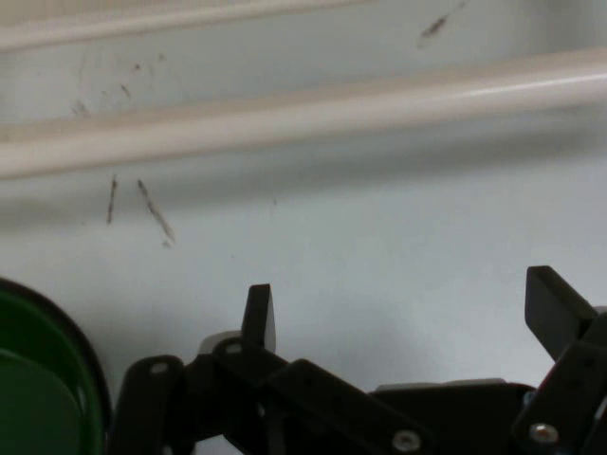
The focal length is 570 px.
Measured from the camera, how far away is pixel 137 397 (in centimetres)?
11.5

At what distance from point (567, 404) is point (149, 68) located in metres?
0.30

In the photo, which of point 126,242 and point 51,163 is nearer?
point 51,163

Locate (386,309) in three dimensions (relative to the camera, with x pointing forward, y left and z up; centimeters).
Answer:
(28.5, -4.1, -4.1)

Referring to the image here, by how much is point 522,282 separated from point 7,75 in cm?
30.8

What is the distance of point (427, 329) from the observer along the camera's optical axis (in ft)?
0.92

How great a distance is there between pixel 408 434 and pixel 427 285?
200mm

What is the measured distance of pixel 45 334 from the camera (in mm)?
261

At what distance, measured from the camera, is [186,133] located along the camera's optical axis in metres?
0.22

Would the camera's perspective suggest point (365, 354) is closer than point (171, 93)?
Yes

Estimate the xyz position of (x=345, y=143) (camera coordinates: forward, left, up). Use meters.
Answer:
(0.313, -0.023, 0.046)

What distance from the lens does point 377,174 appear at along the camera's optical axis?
30.7cm

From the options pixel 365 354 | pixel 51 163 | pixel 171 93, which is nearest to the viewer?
pixel 51 163

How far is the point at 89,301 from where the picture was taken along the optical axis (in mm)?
295

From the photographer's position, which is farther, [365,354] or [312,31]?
[312,31]

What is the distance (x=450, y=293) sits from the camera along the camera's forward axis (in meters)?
0.29

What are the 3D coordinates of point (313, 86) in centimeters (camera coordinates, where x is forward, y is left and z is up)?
(32.3, -0.5, 7.9)

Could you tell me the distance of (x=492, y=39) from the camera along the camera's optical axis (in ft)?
1.07

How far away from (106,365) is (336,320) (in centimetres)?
11.5

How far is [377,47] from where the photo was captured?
0.33 m

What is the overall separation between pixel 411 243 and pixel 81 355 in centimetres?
16.4

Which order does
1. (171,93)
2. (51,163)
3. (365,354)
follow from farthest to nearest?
(171,93)
(365,354)
(51,163)

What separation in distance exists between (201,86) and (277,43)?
51mm
